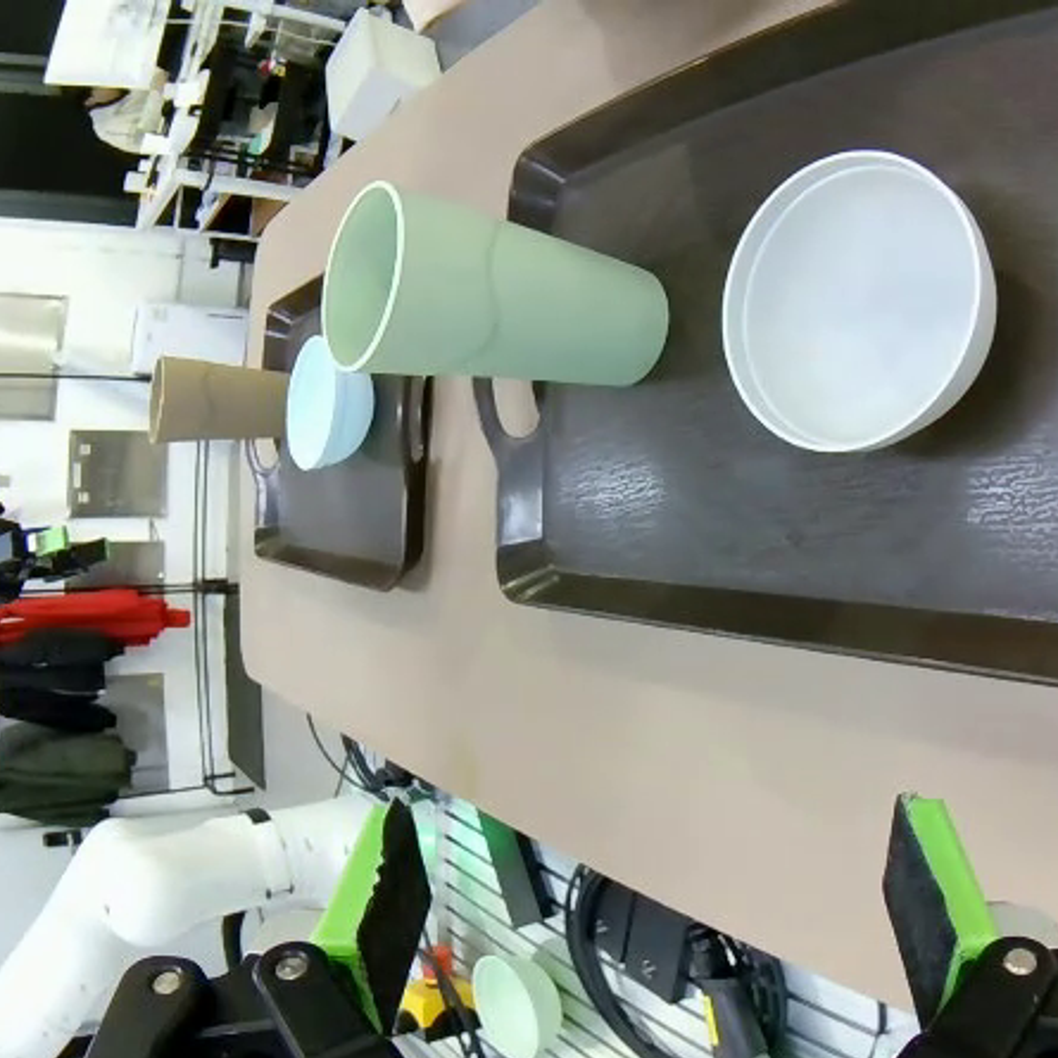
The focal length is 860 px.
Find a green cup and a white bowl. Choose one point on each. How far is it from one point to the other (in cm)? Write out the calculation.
Green cup: at (517, 298), depth: about 36.2 cm
White bowl: at (859, 298), depth: about 33.4 cm
Offset in the image plane: about 14.4 cm
Depth offset = 36.2 - 33.4 = 2.8 cm
Straight-line distance = sqrt(offset in the image plane^2 + depth offset^2) = sqrt(14.4^2 + 2.8^2) = 14.7 cm
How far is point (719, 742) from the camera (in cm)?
42.7
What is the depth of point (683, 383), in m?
0.431
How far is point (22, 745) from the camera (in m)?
3.206
